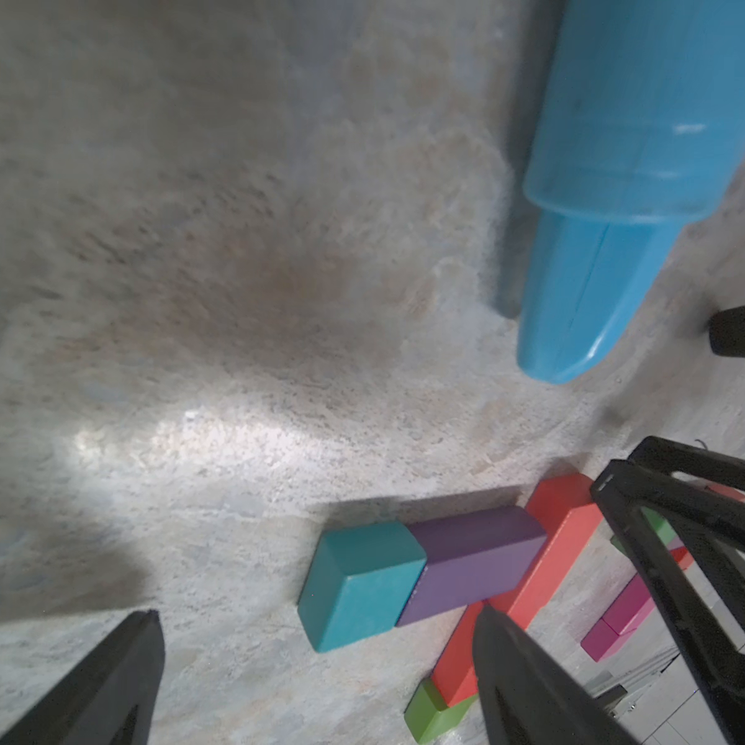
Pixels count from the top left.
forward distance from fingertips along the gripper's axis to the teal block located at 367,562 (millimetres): 17
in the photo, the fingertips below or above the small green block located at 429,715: above
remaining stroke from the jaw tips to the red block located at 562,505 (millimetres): 56
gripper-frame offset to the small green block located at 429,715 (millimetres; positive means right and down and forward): [54, 138, 52]
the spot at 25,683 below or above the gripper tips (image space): below
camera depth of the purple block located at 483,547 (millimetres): 133
